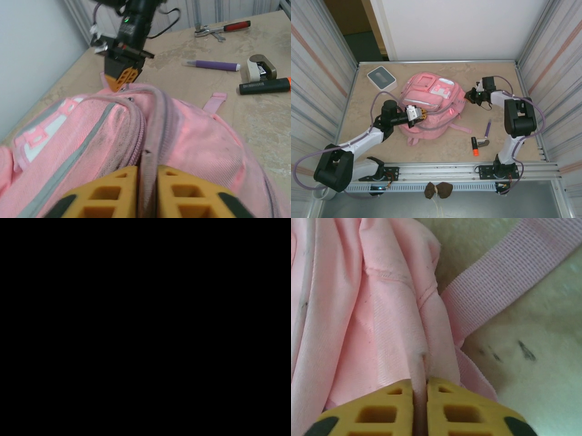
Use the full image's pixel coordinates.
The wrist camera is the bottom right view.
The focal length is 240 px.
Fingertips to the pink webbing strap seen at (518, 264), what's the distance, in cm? 6.8
